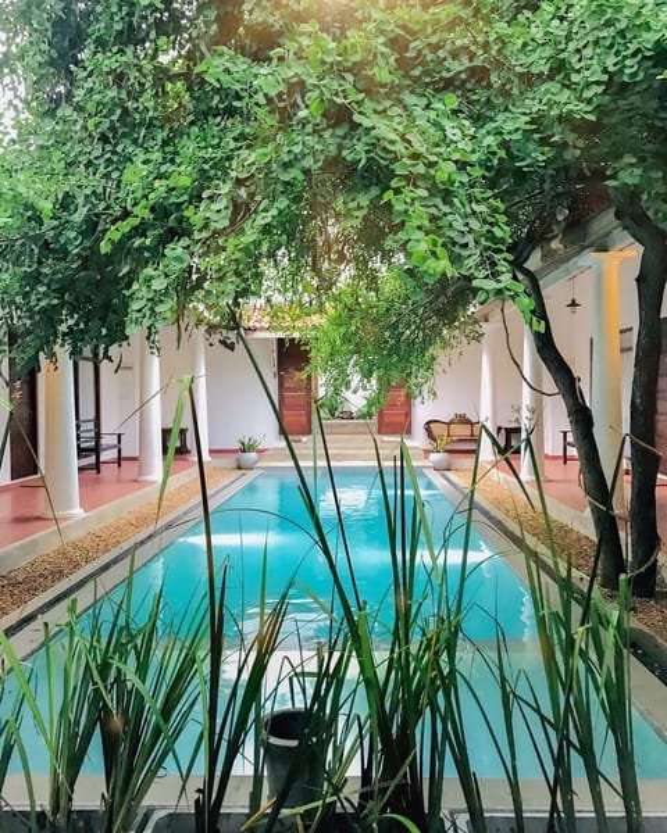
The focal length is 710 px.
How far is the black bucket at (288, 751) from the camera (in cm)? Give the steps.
Endpoints: (292, 709), (295, 807)
Actual span ≈ 19.3 cm
Span in pixels = √((295 - 292)² + (807 - 709)²) = 98 px
Depth = focal length × actual span / span in pixels = 710 × 19.3 / 98 = 139.8 cm
